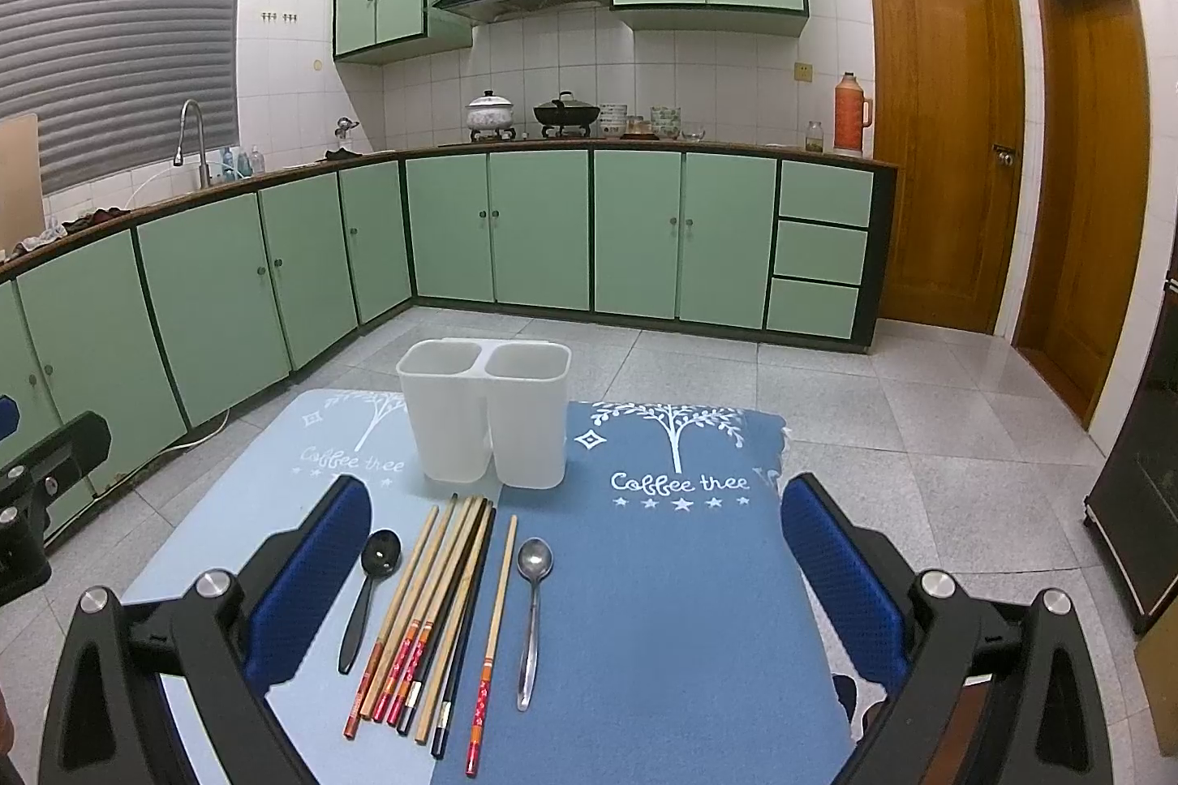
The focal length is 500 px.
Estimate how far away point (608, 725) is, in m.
0.24
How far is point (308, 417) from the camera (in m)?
0.56
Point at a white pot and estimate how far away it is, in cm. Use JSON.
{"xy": [487, 113], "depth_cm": 214.9}
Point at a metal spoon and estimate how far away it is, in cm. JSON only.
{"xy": [536, 556], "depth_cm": 37.1}
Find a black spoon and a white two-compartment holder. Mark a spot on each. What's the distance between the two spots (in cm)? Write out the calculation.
Black spoon: pixel (379, 560), depth ≈ 35.2 cm
White two-compartment holder: pixel (478, 399), depth ≈ 42.4 cm
Difference in the image plane ≈ 14.7 cm
Depth difference = 42.4 − 35.2 = 7.2 cm
Distance = √(difference in the image plane² + depth difference²) = √(14.7² + 7.2²) = 16.4 cm
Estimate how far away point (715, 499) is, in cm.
43.5
